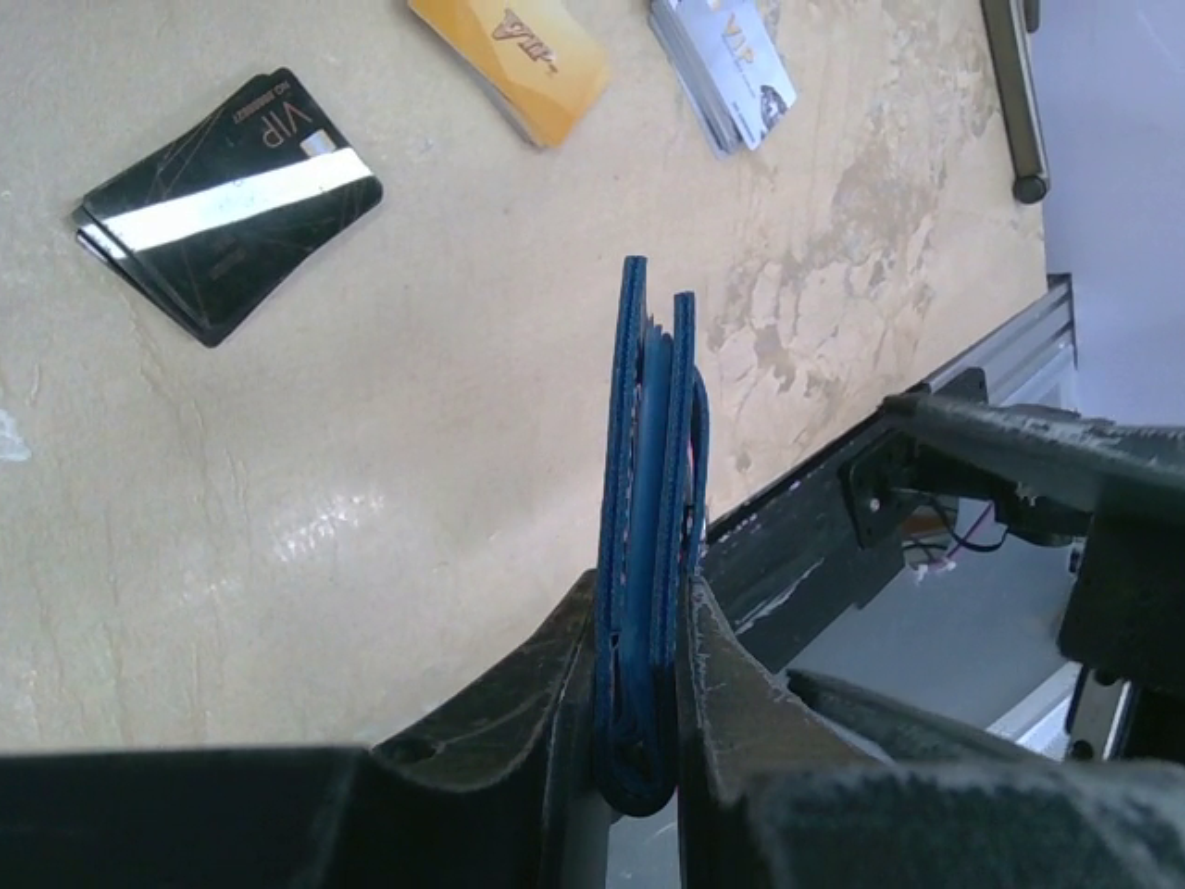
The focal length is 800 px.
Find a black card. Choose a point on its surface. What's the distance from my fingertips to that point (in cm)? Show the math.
Where the fingertips would meet: pixel (645, 582), depth: about 14.8 cm
Black card: pixel (204, 223), depth: about 27.5 cm
Forward = object depth - fingertip depth = 27.5 - 14.8 = 12.7 cm
Right of the fingertips: about -16.1 cm
Down from the fingertips: about -10.4 cm
Total distance = sqrt(forward^2 + right^2 + down^2) = sqrt(12.7^2 + (-16.1)^2 + (-10.4)^2) = 23.0 cm
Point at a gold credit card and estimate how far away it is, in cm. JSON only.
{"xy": [526, 45], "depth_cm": 35.2}
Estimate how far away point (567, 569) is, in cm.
41.6
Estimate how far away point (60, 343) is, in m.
0.261
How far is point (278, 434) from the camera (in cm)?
31.1
